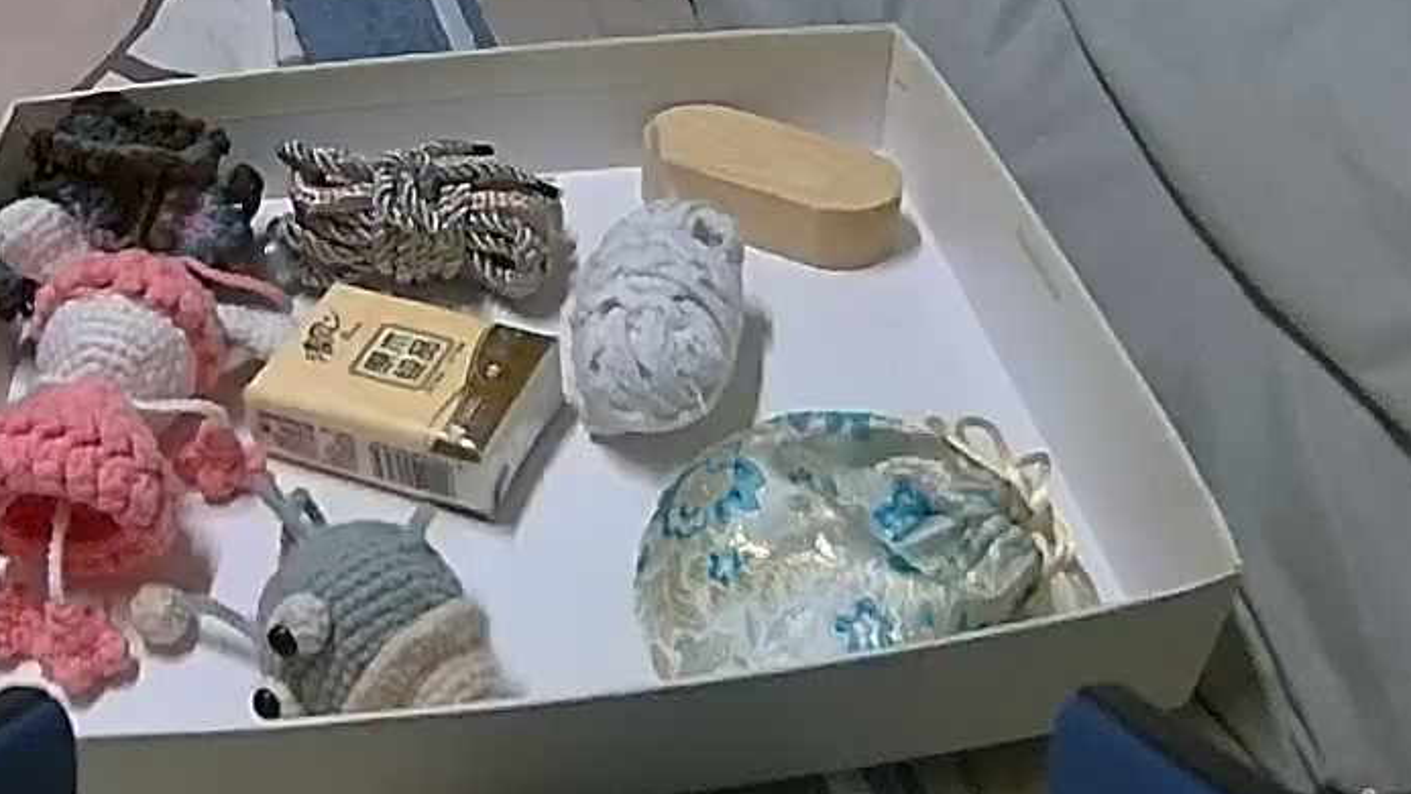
* **farther from camera (the pink crocheted jellyfish vs the wooden oval box):** The wooden oval box.
* **farther from camera (the floral brocade pouch vs the shallow tray):** The shallow tray.
* **width of the yellow cigarette pack in scene:** 7.8 cm.
* **viewer distance to the pink-and-white crocheted doll:** 39.7 cm.
* **3D distance between the pale blue-grey yarn ball near (658, 318) and the pink crocheted jellyfish near (68, 522):** 16.5 cm.
